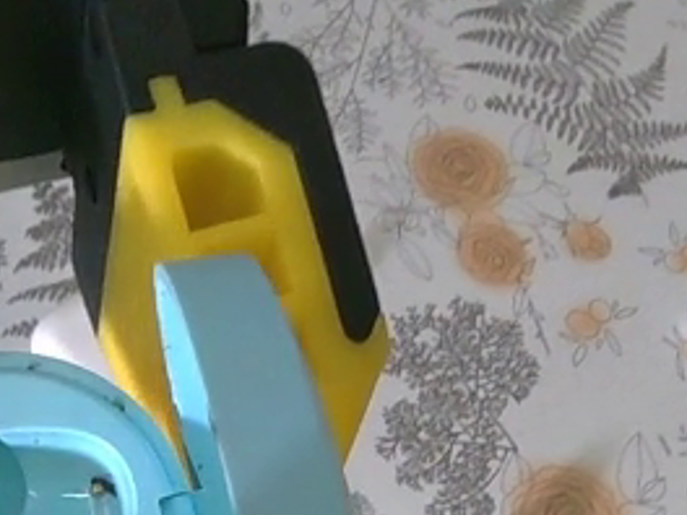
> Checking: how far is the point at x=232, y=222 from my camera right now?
Roughly 11.5 cm.
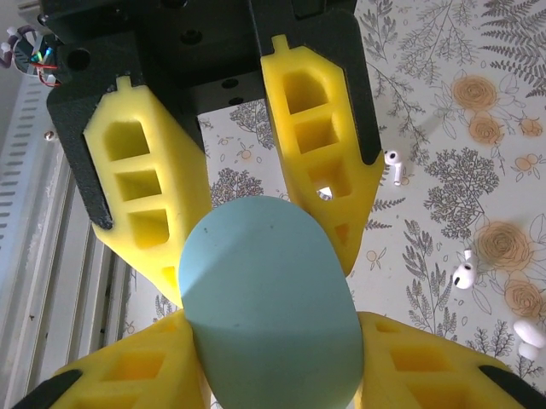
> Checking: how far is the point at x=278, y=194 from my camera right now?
Roughly 29.6 cm.
